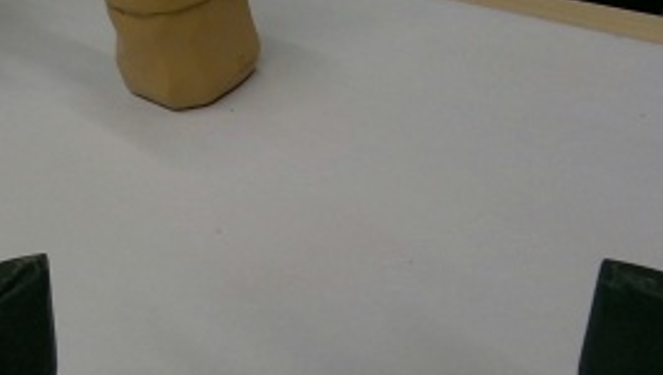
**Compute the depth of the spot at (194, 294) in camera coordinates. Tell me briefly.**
The spot at (194, 294) sits about 207 millimetres away.

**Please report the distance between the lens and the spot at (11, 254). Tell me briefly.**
I'd estimate 223 millimetres.

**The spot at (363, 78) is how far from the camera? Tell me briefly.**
Its depth is about 329 millimetres.

